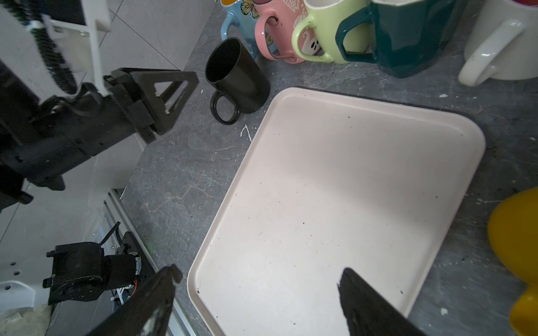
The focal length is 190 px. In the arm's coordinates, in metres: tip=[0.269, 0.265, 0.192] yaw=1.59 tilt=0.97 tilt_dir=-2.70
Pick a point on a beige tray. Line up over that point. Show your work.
Beige tray: pixel (334, 189)
Spot straight below the gripper: (328, 259)
Error right in the picture ≈ 0.021 m
Error up in the picture ≈ 0.082 m
Picture right, in the arm's axes = (cos(yaw), sin(yaw)) = (cos(1.59), sin(1.59)) = (-0.019, 1.000)
Picture up, in the arm's axes = (-sin(yaw), cos(yaw)) = (-1.000, -0.019)
Move = error right · picture right + error up · picture up = 0.021 · (-0.019, 1.000) + 0.082 · (-1.000, -0.019) = (-0.082, 0.019) m
Target = tip + move = (0.269, 0.265) + (-0.082, 0.019) = (0.187, 0.284) m
Length of the move = √((-0.082)² + 0.019²) = 0.084 m
Lined up already (within 0.02 m)? 0.084 ≥ 0.02, so no
